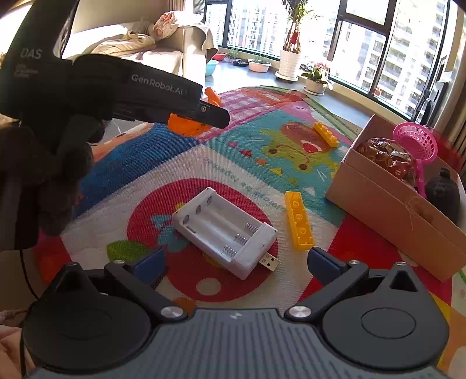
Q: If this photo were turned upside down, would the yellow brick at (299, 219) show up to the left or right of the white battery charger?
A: left
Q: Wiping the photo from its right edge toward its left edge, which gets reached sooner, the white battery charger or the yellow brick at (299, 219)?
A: the yellow brick
